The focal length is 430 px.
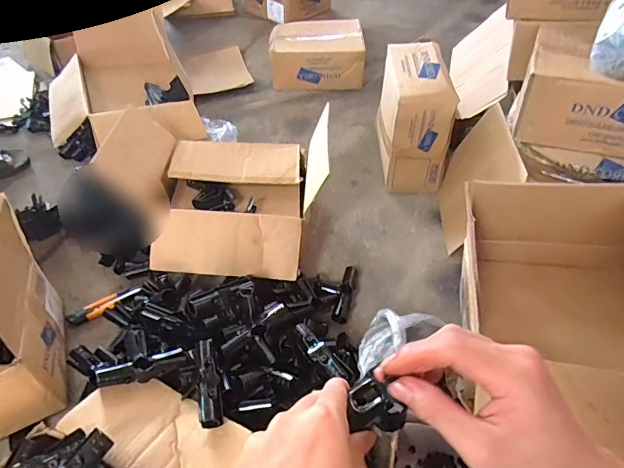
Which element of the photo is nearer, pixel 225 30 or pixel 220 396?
pixel 220 396

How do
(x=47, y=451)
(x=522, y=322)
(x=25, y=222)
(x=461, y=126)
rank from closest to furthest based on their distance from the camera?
(x=47, y=451), (x=522, y=322), (x=25, y=222), (x=461, y=126)

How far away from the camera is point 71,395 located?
2.415 feet

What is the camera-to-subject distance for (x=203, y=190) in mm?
1027

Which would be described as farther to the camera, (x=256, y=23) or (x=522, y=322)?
(x=256, y=23)

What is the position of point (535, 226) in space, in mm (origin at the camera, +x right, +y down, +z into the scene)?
(409, -13, 777)

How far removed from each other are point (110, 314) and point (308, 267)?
420 millimetres

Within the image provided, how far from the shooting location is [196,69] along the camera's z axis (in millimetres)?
1593

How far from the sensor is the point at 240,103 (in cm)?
151.7

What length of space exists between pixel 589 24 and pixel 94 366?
121.2 cm

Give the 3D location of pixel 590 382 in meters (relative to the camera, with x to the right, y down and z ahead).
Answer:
(0.392, 0.209, 0.598)

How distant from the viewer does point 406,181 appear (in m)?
1.12

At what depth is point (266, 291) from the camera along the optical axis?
885 mm

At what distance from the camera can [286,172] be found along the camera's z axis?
1.05m

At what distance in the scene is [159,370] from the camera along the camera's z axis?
0.68 m

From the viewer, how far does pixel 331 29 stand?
1.68 meters

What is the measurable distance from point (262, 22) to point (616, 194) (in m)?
1.78

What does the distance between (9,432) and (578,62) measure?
1.20 meters

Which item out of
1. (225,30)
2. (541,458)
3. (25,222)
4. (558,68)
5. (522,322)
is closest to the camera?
(541,458)

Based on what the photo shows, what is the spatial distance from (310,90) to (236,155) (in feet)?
1.95

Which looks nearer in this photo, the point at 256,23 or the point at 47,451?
the point at 47,451

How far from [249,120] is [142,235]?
669mm

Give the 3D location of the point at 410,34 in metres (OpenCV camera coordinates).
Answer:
(0.465, -0.939, 2.001)
